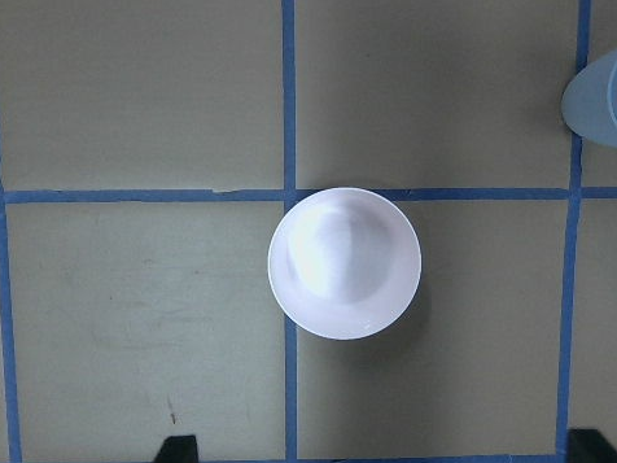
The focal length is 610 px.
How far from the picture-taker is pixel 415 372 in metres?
0.531

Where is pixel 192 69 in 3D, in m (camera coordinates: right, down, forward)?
(-0.093, -0.130, 0.490)

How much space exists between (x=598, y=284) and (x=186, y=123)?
37.5cm

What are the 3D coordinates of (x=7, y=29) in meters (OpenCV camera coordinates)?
(-0.237, -0.160, 0.488)

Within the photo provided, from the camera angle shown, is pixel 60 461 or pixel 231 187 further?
pixel 60 461

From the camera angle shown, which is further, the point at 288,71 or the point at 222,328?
the point at 222,328

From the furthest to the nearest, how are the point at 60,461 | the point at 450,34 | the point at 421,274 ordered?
the point at 60,461
the point at 421,274
the point at 450,34

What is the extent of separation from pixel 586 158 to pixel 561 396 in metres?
0.211

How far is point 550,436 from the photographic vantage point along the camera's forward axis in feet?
1.764

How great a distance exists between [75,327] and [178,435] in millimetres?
128

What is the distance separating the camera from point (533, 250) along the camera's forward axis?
51.0 centimetres

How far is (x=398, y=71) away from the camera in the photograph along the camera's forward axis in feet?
1.597

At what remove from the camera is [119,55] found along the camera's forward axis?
0.490 meters

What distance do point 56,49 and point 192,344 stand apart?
0.868 feet

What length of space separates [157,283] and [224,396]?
0.379ft

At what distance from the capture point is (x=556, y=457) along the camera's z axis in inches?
21.24

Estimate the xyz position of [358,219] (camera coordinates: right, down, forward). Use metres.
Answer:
(0.041, -0.010, 0.502)

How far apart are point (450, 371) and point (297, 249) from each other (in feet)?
0.570

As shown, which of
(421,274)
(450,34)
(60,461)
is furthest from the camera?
(60,461)

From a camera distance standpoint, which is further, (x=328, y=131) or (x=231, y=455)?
(x=231, y=455)

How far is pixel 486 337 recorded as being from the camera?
0.524 m

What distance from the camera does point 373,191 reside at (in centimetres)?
50.4

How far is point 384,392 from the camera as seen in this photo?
53.4 centimetres
